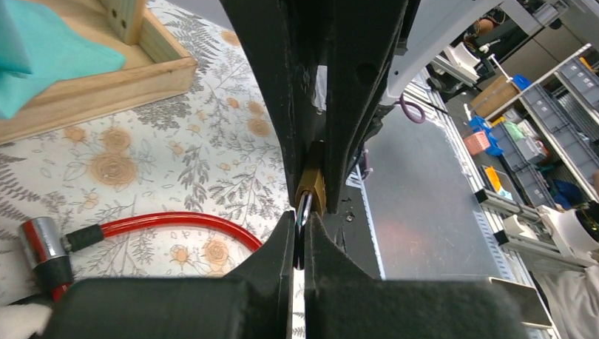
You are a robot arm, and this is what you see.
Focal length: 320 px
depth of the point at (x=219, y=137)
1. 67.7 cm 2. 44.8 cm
2
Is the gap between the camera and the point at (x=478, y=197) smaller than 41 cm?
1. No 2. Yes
1
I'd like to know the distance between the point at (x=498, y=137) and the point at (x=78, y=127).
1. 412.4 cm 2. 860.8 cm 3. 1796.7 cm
1
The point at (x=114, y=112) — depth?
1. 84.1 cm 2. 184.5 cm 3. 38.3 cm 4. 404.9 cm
3
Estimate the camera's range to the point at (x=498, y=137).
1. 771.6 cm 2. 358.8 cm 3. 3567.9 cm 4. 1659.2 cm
2
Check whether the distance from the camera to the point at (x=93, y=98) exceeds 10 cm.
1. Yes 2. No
1
